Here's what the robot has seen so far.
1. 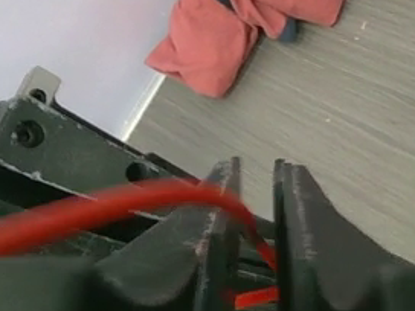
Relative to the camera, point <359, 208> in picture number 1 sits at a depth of 60cm.
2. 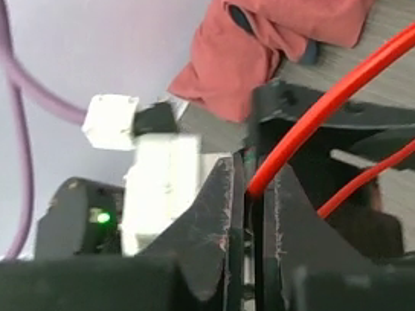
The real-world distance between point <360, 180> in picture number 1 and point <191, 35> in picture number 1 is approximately 30cm.
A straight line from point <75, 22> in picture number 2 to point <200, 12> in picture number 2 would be 19cm long.
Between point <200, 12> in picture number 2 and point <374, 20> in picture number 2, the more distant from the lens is point <200, 12> in picture number 2.
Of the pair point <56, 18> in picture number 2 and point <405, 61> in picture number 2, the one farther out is point <56, 18> in picture number 2.
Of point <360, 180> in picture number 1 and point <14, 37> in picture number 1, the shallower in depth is point <360, 180> in picture number 1.
